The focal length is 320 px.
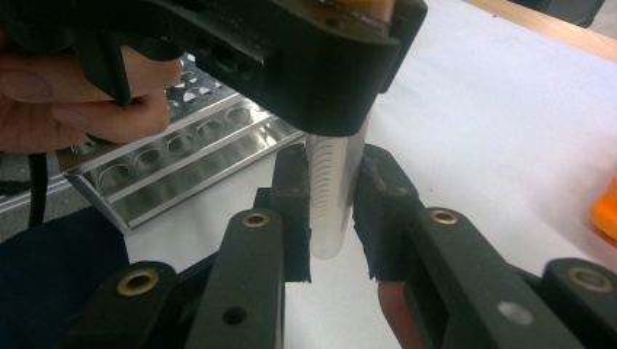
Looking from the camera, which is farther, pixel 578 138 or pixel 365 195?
pixel 578 138

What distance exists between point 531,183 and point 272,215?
0.794ft

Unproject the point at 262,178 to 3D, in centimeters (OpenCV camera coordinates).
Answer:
(-3.6, 0.3, 25.5)

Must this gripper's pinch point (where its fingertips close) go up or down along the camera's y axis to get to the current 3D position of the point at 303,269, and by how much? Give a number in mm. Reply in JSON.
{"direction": "down", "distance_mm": 18}

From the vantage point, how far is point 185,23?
2.53 inches

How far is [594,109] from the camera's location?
28.8cm

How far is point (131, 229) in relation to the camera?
220mm

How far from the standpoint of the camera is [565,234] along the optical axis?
20.9 cm

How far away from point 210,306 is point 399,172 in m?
0.059

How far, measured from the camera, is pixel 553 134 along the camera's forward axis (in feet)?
0.889

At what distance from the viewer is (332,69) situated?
6.1 centimetres

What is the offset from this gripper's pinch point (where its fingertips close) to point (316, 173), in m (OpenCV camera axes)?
(-0.006, -0.007, -0.024)

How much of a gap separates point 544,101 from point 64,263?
0.435 m

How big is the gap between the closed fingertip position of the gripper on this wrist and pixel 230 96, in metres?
0.125

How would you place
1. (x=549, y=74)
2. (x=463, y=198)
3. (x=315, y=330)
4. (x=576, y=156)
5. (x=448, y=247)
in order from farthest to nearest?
(x=549, y=74) > (x=576, y=156) > (x=463, y=198) > (x=315, y=330) > (x=448, y=247)

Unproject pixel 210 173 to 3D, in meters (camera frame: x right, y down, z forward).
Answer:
(-0.075, 0.000, 0.241)

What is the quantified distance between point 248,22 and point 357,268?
0.563 ft

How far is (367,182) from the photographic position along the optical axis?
0.087 m

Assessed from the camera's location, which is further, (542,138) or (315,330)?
(542,138)

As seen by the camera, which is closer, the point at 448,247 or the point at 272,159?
the point at 448,247

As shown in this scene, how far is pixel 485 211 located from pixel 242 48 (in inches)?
8.66

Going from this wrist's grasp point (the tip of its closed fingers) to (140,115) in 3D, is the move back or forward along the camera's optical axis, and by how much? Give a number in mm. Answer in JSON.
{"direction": "forward", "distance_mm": 33}

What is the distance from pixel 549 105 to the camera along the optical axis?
0.296 m

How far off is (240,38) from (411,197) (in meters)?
0.052

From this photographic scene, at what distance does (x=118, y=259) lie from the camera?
226 mm

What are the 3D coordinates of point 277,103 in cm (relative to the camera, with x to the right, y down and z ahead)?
(-0.7, -1.6, 7.2)

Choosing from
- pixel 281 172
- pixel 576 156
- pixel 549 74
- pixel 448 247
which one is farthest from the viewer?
pixel 549 74
